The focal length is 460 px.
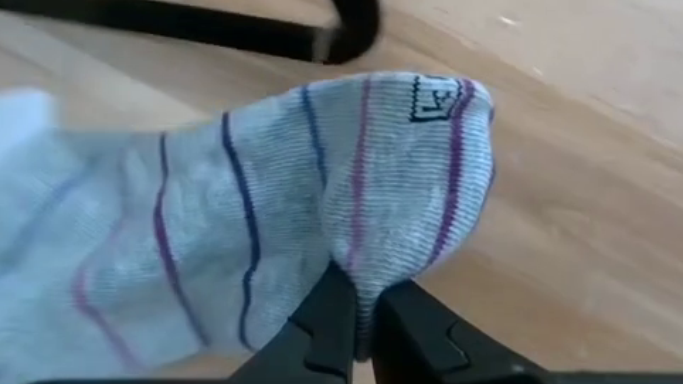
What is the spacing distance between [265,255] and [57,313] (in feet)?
0.220

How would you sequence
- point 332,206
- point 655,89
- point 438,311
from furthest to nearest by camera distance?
point 655,89 > point 332,206 > point 438,311

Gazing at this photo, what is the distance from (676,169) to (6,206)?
0.200m

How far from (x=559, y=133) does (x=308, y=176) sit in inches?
2.90

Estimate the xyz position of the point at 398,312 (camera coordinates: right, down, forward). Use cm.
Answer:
(0.9, 2.0, 7.6)

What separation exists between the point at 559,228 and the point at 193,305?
0.352 feet

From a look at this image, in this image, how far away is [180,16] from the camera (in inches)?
5.72

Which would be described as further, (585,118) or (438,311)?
(585,118)

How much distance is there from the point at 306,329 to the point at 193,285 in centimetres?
6.9

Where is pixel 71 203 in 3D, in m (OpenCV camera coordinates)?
(-0.083, 0.003, 0.137)

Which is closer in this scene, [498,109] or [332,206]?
[332,206]

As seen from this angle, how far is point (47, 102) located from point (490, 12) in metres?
0.146

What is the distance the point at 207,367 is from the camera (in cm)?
13.7

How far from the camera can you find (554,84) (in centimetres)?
13.4

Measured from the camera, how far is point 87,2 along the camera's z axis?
0.487 ft

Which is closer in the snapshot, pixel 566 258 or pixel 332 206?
pixel 332 206

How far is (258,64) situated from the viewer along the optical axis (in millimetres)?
143

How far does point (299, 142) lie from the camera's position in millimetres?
118

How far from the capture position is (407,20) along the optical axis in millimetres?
138

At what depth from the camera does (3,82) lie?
15.2 cm

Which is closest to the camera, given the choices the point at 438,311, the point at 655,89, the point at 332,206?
the point at 438,311

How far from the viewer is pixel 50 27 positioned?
151 mm

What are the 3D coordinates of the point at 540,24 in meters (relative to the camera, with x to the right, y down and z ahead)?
(0.057, -0.048, 0.135)
